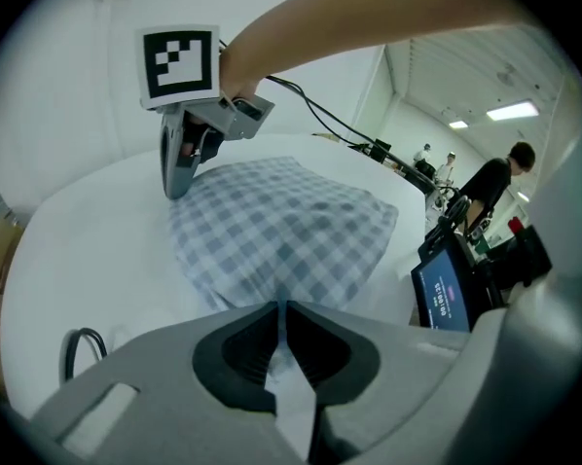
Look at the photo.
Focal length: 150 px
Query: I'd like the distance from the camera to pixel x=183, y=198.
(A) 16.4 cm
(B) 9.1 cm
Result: A
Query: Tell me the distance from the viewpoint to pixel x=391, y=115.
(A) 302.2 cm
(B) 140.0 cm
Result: A
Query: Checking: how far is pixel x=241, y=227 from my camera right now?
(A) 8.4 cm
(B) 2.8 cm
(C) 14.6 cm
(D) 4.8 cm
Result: C
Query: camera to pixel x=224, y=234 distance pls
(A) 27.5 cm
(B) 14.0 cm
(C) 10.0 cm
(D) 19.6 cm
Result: B
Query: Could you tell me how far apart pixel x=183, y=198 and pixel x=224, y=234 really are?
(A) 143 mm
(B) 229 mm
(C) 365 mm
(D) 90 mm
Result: D
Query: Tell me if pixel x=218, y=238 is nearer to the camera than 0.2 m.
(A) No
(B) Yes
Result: B
